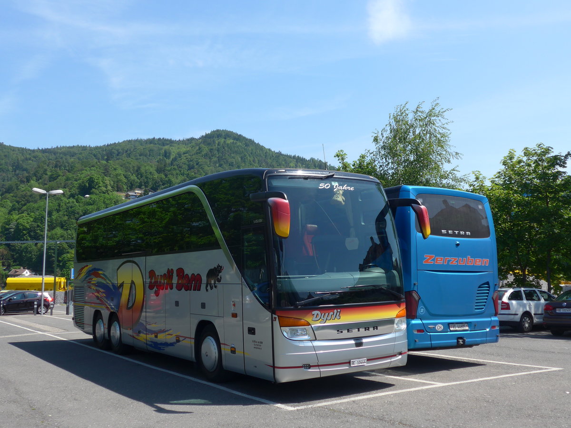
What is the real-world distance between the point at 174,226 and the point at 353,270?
4.26 meters

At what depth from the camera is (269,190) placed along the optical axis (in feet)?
27.4

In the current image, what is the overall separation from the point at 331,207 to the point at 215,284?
2421 mm

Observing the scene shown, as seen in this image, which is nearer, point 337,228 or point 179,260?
point 337,228

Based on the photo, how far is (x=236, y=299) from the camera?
879 cm

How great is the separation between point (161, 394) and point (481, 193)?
2234cm

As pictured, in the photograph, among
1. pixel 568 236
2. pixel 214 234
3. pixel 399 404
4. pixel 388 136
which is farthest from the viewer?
pixel 388 136

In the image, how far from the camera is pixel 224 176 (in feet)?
31.5

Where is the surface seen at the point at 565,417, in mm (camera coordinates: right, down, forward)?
(3268, 2384, 6648)

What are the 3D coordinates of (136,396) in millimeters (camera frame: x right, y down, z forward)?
(-2249, 2760, 8602)

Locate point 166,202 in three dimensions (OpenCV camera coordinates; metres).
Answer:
(-2.44, -0.23, 11.71)

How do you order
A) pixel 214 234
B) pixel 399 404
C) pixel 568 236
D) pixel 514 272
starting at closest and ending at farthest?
pixel 399 404
pixel 214 234
pixel 568 236
pixel 514 272

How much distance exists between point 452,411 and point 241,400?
287 cm

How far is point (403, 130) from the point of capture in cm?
3969

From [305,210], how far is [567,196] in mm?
17715

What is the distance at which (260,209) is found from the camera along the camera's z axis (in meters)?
8.36

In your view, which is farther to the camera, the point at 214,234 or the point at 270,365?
the point at 214,234

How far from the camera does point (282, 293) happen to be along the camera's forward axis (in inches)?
306

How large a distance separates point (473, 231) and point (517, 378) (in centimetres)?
291

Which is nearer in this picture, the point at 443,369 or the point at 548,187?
the point at 443,369

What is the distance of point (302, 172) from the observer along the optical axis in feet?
28.6

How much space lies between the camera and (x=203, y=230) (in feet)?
32.8

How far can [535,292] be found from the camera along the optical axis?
20781mm
